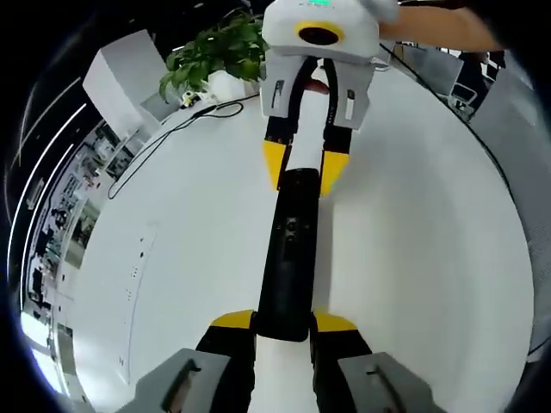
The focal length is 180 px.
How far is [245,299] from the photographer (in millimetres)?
158

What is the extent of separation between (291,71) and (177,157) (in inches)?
14.78

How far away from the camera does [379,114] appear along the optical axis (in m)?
0.253

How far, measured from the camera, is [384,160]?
0.198 metres

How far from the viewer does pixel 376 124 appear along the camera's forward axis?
239 millimetres

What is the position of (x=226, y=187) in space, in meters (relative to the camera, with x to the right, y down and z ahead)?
(-0.084, -0.048, 0.247)

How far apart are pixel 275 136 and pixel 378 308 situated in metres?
0.167

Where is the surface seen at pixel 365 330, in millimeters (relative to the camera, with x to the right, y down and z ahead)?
(64, 89, 117)

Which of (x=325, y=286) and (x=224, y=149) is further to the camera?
(x=224, y=149)

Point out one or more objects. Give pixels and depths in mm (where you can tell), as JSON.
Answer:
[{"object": "black cable", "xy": [172, 130]}, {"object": "potted green plant", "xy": [216, 47]}, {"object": "white table", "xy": [423, 258], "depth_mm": 130}, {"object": "long black remote control", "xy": [289, 258], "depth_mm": 130}, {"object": "white box", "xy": [129, 77]}]

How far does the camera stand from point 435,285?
114 millimetres

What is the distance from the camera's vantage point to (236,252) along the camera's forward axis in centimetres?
18.7

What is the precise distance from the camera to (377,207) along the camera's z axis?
0.169m

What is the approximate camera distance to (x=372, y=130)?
23.3cm

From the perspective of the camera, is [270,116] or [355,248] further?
[355,248]

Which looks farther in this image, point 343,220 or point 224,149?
point 224,149

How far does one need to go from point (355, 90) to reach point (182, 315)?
27.8cm

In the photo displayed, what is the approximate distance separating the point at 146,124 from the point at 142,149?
5.998ft
